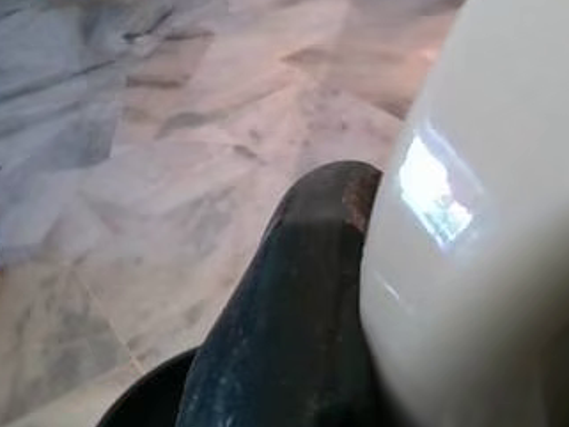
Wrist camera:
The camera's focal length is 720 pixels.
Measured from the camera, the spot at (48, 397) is 47.8 inches away.
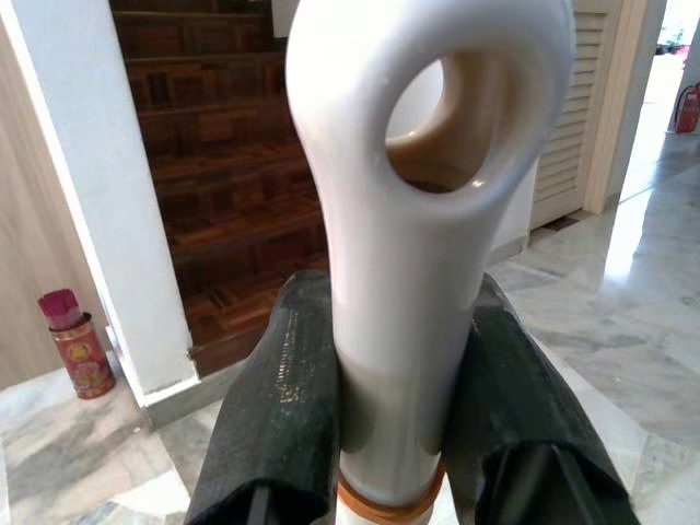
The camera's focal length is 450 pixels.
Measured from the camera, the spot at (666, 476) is 38.6 inches away.
